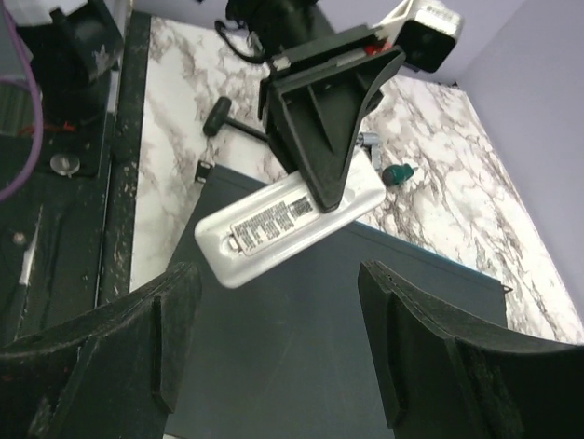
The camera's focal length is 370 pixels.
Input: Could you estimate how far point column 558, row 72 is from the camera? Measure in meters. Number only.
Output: 0.681
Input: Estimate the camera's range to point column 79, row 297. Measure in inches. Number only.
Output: 14.4
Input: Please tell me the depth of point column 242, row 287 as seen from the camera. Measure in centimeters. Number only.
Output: 38.9
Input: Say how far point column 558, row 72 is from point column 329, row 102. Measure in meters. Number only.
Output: 0.677
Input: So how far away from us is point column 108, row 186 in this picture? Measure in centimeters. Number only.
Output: 45.1
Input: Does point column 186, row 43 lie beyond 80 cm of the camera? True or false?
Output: False
